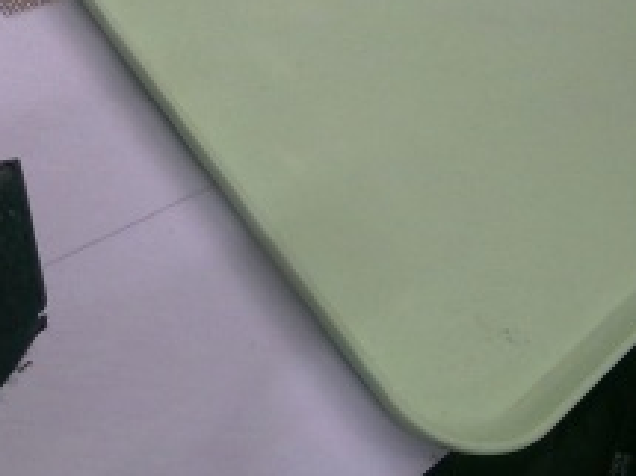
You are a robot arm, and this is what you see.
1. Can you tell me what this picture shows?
A close-up of a pale green tray with a rounded corner and raised rim, resting over a whitish, paper-like sheet with dark areas around it.
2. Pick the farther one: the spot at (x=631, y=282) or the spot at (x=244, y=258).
the spot at (x=631, y=282)
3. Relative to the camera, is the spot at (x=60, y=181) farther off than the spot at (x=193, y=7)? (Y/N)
N
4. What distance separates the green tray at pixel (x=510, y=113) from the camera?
around 9.8 inches
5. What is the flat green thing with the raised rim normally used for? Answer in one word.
Carrying
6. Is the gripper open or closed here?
I can't tell, because no gripper can be clearly made out in the photo.
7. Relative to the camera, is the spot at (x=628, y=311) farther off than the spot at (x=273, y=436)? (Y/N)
Y
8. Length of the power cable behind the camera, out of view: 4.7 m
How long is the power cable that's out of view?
The power cable is 4.7 m long.
